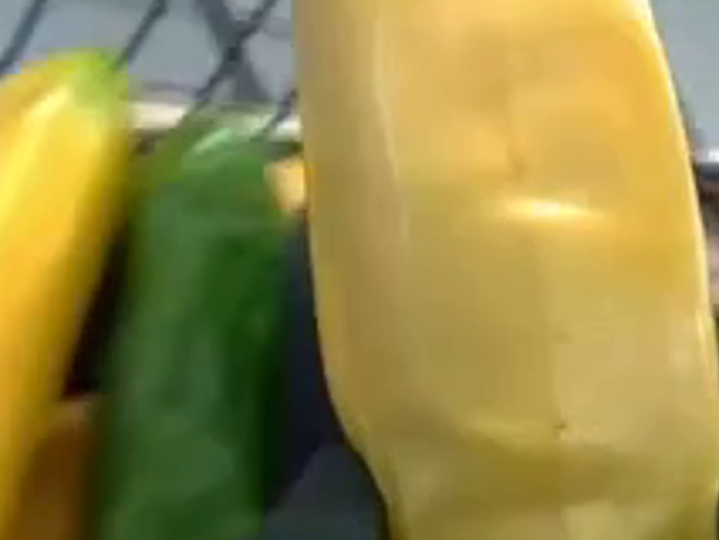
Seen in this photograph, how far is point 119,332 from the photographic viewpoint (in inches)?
8.64

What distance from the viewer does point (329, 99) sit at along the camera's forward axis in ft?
0.310

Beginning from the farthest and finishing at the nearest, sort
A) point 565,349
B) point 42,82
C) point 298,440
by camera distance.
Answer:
point 42,82 > point 298,440 > point 565,349

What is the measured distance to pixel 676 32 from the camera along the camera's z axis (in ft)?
10.162

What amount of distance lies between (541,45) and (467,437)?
0.106 feet

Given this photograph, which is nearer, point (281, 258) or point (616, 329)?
point (616, 329)

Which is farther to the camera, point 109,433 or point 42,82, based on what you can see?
point 42,82

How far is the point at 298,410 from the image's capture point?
0.683ft

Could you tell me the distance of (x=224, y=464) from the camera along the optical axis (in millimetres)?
208

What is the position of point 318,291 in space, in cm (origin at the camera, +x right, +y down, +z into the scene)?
(-0.3, 0.2, 9.8)

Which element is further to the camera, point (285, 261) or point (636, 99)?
point (285, 261)

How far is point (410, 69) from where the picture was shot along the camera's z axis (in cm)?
8.9

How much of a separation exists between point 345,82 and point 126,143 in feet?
0.498

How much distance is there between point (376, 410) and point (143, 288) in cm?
13.5

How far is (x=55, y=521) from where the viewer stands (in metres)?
0.209

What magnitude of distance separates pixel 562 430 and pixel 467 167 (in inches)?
0.87

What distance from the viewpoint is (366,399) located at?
0.091 meters

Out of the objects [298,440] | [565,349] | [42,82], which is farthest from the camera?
[42,82]

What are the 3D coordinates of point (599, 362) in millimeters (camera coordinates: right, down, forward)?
(19, 7, 85)

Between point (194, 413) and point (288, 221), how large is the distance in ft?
0.137

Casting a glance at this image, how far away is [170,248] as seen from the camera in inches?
8.59

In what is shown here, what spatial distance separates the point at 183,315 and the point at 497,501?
5.33 inches

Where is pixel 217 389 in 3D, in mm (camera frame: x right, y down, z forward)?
(-26, 23, 210)
